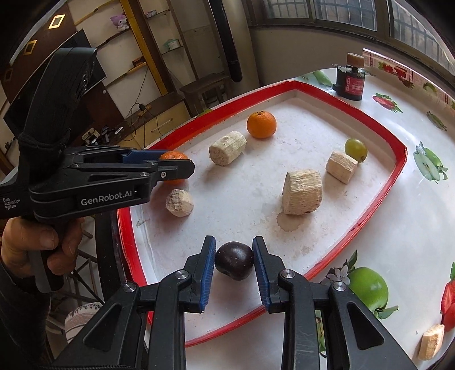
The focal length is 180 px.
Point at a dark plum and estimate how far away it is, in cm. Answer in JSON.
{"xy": [234, 259], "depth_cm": 11.0}
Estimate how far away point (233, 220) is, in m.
0.15
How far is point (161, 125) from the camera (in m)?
1.46
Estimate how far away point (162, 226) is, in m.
0.16
